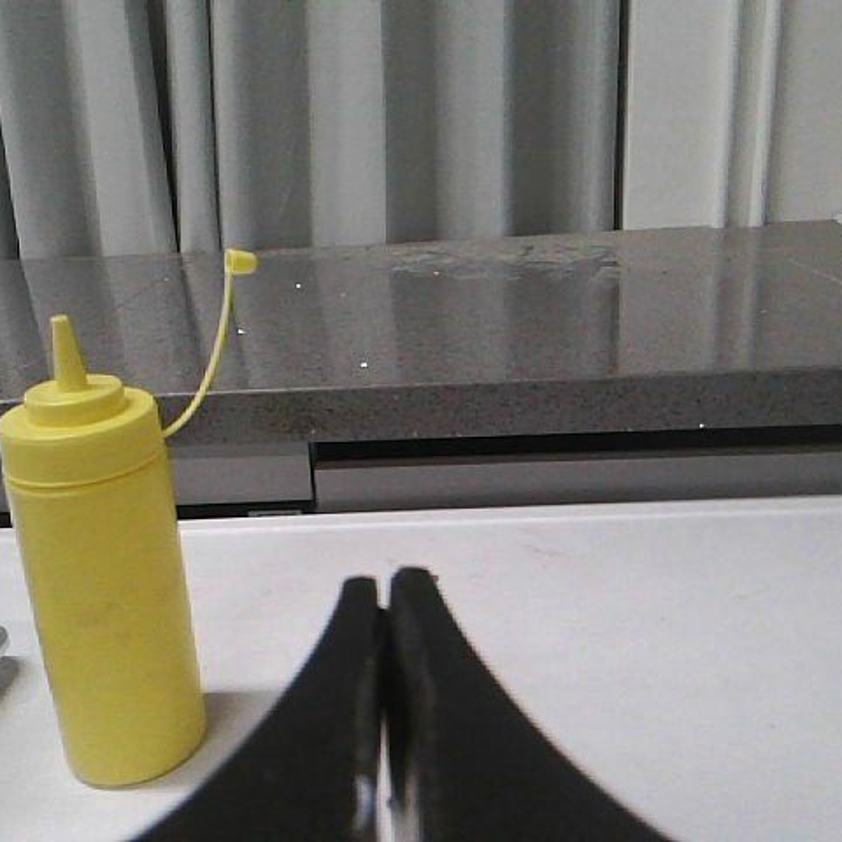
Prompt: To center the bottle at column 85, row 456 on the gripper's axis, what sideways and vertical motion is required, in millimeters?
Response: 118 to the left, 64 down

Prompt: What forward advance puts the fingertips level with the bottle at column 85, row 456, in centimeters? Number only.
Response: 20.1

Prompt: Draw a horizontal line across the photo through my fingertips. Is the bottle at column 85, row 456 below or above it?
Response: above

